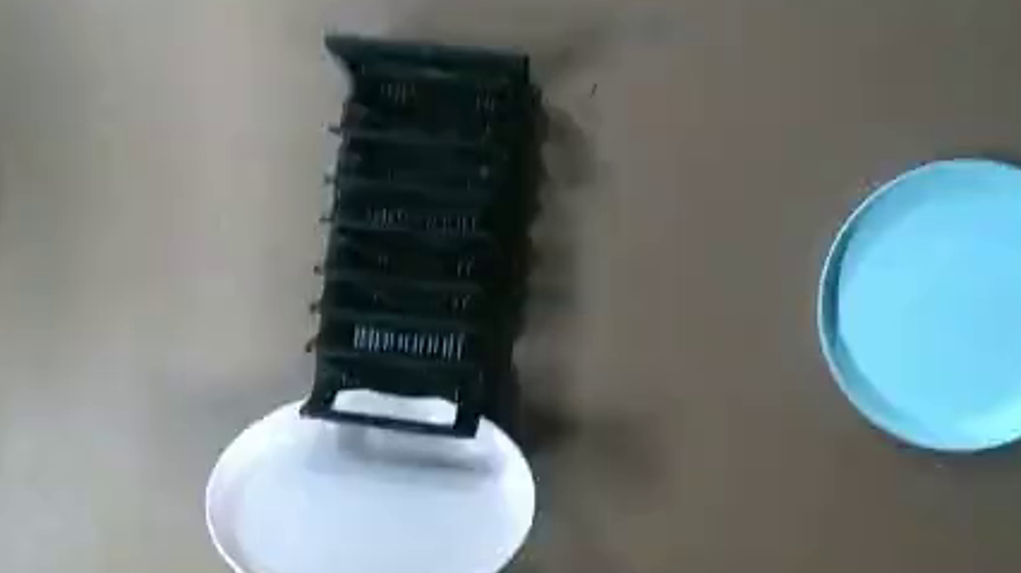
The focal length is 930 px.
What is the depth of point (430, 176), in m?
0.58
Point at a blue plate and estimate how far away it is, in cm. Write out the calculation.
Position in the image: (962, 305)
Edges: (965, 159), (965, 449)
Size in the image = 449 − 159 = 290 px
Actual size ≈ 18.6 cm
Distance = focal length × actual size / size in the image = 930 × 18.6 / 290 = 59.6 cm
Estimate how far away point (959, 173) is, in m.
0.59
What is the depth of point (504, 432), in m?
0.57
